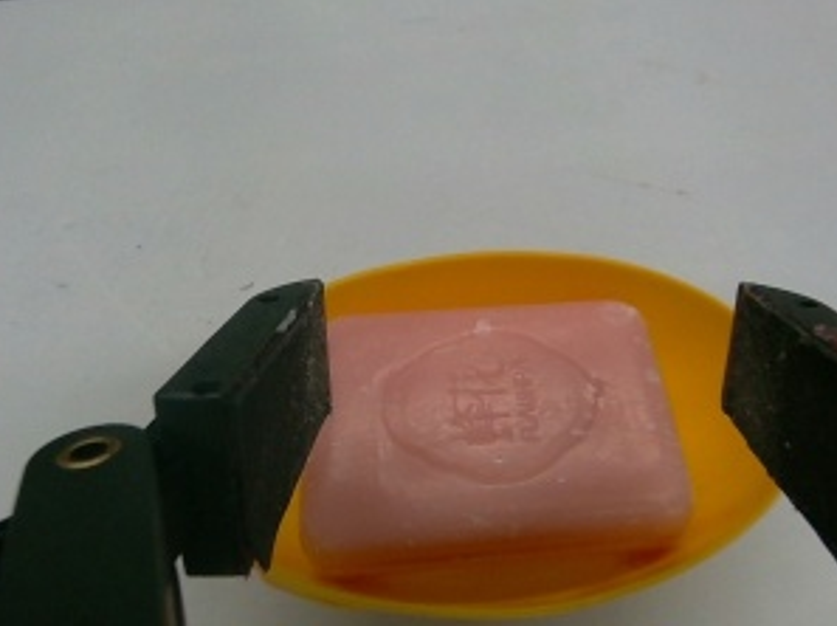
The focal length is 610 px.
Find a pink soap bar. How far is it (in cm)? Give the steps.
Pixel: (500, 444)
Edge pixels: (481, 307), (499, 555)
Size in the image = sqrt((499 - 481)^2 + (555 - 307)^2) = 249 px
Real size: about 5.2 cm
Distance = focal length * real size / size in the image = 610 * 5.2 / 249 = 12.7 cm
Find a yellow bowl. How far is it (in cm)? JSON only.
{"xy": [452, 280], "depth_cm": 14.6}
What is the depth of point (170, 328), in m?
0.194
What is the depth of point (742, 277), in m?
0.210
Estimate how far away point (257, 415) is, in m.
0.071
